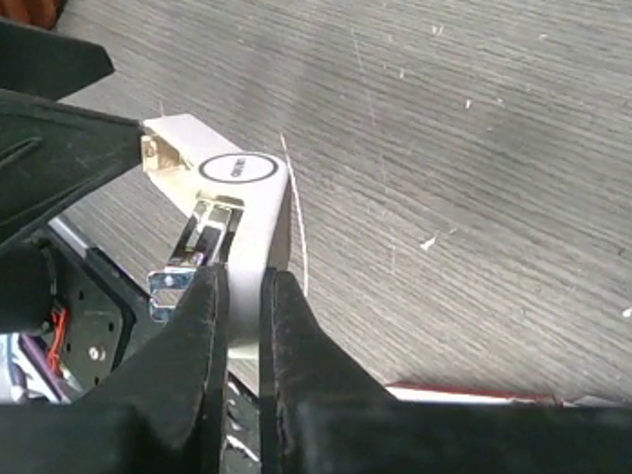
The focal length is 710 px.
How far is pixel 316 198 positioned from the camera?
0.333 m

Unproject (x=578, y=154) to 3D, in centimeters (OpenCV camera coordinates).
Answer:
(9.0, -2.9, 25.1)

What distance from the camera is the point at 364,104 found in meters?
0.312

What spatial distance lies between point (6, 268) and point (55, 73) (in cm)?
19.7

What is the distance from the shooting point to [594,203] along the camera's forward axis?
24.8cm

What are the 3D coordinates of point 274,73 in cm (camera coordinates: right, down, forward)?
(-2.1, -8.1, 34.9)

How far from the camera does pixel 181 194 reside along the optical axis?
7.31 inches

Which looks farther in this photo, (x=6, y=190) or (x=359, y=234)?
(x=359, y=234)

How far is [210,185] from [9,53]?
16.1cm

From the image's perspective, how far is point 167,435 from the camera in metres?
0.065

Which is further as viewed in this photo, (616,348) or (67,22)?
(67,22)

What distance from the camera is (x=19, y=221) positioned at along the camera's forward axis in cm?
22.0

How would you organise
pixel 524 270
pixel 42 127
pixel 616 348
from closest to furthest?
pixel 42 127
pixel 616 348
pixel 524 270

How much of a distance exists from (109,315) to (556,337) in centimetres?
28.0

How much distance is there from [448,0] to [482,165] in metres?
0.068

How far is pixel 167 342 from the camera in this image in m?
0.100

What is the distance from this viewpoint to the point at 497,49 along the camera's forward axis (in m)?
0.270

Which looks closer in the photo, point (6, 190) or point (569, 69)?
point (6, 190)

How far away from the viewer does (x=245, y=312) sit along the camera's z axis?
0.452ft

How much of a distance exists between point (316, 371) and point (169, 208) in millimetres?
331

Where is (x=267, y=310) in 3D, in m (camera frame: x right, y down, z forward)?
(-0.009, 0.013, 0.125)

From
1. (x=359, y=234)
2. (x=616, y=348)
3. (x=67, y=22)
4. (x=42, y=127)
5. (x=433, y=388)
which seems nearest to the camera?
(x=42, y=127)

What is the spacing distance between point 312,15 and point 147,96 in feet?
0.451
